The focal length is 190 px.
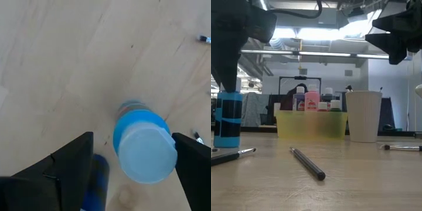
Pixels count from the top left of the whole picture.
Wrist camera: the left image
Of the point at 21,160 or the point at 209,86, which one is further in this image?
the point at 21,160

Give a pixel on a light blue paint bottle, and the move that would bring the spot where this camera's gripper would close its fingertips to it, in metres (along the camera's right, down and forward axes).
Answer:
[143,149], offset (0.002, 0.000, -0.024)

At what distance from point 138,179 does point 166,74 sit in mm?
118

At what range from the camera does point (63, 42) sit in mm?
179

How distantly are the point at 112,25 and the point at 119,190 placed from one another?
163 millimetres

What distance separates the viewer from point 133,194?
193 millimetres

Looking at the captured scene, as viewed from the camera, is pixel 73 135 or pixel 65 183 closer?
pixel 65 183

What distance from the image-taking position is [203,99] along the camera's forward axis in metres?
0.18

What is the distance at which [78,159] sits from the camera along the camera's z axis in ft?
0.25

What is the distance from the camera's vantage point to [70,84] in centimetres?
18.4

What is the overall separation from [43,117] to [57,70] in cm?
4.8

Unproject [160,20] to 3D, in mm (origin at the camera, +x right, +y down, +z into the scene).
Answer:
(51, -78, 171)

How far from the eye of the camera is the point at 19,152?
196 millimetres

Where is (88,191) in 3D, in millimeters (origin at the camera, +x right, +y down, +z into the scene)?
(-11, 58, 128)

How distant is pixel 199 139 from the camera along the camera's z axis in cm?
17.9

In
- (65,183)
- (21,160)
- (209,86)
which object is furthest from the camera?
(21,160)

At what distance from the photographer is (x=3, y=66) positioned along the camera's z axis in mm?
186

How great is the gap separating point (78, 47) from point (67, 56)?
13 millimetres
